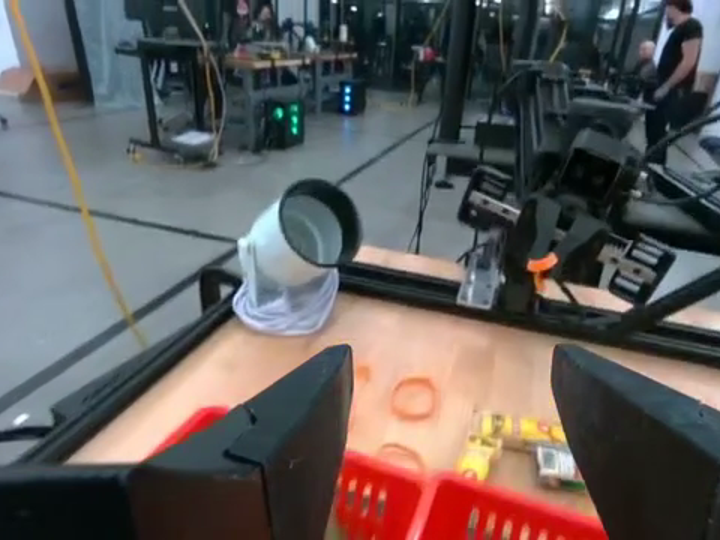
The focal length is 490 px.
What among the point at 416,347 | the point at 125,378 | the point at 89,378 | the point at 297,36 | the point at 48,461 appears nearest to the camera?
the point at 48,461

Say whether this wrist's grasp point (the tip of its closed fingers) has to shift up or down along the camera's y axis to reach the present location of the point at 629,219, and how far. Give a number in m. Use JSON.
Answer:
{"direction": "up", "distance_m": 0.123}

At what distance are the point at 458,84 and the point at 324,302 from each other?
2.141 feet

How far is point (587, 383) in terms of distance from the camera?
0.280 feet

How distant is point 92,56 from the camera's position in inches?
218.87

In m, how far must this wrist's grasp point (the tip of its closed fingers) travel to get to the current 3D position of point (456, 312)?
0.59

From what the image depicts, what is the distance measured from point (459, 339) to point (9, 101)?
661.0 cm

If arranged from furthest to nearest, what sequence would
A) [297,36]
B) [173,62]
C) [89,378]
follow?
1. [297,36]
2. [173,62]
3. [89,378]

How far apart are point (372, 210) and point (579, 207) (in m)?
3.12

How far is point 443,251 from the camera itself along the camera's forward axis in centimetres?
271.8

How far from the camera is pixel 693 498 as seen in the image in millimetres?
58

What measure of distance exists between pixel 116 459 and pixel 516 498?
1.265 ft

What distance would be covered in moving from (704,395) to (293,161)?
4.36 meters

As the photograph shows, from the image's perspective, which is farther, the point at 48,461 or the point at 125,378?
the point at 125,378

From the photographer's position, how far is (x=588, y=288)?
76.7 cm

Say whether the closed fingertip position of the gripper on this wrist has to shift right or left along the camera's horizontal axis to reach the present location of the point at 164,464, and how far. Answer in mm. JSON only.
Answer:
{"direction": "left", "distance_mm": 44}

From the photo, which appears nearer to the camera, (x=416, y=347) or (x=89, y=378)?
(x=416, y=347)

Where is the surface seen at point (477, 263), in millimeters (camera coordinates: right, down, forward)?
(187, -11, 755)

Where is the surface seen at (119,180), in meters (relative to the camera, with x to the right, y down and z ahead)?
(-1.806, -0.675, 3.862)

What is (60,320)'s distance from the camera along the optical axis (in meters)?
2.20

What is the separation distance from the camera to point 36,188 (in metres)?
3.64

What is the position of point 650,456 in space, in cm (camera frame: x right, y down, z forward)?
(4.3, 2.7, 6.7)

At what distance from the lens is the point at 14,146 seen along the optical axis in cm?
453.1

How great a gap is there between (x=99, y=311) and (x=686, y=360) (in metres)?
2.30

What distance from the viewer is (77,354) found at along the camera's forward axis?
1984 mm

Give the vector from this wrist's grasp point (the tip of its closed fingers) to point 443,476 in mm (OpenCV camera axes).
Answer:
(14, 66, 92)
